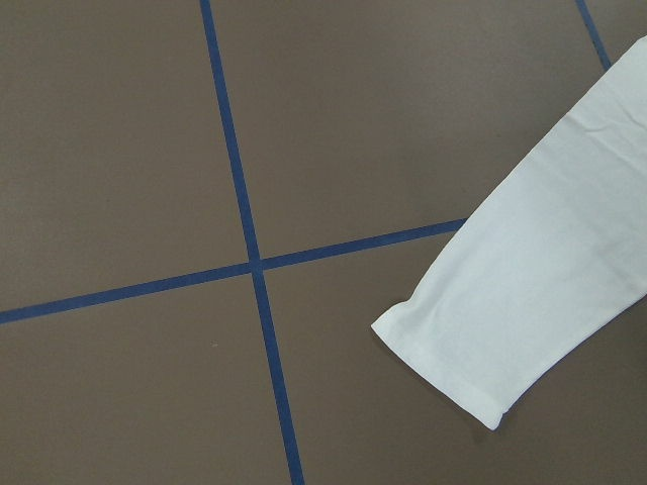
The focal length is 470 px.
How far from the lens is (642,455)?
396mm

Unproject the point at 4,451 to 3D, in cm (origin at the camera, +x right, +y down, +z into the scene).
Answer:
(-25.0, 16.1, 36.4)

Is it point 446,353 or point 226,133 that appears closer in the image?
point 446,353

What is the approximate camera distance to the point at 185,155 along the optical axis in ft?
1.434

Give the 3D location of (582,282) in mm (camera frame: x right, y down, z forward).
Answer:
(237, 34, 430)

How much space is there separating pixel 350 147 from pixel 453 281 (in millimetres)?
158

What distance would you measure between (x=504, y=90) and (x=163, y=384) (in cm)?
42.7

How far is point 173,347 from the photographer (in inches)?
15.48

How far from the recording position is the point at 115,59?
458 millimetres

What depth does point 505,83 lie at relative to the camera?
48.1cm

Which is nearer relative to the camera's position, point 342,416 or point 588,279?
point 342,416

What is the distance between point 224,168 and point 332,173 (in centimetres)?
10.0

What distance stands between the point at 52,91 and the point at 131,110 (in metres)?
0.078

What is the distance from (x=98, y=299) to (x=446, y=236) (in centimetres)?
31.1

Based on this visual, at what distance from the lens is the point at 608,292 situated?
430mm

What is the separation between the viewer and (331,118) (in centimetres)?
45.7

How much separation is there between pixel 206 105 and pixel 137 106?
64 mm

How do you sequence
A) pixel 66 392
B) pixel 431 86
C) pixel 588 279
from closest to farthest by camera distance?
pixel 66 392 < pixel 588 279 < pixel 431 86

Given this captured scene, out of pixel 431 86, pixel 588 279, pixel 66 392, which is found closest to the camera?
pixel 66 392

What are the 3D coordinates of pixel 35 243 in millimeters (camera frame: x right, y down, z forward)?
(-250, -2, 407)

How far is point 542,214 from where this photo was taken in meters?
0.445

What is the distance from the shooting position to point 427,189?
0.445 metres

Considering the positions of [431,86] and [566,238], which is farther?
[431,86]
